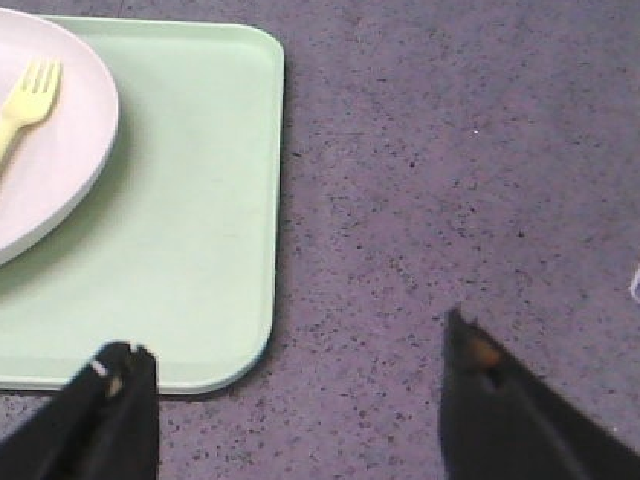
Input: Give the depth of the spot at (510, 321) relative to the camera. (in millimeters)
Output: Roughly 347 millimeters.
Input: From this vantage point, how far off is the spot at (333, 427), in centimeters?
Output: About 30.7 centimeters.
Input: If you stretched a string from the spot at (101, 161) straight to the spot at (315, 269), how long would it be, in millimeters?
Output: It comes to 115 millimeters.
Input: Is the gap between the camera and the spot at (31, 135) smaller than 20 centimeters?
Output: No.
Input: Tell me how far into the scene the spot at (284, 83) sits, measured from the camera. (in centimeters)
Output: The spot at (284, 83) sits about 45.6 centimeters away.
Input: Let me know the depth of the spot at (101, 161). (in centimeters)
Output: The depth is 35.4 centimeters.
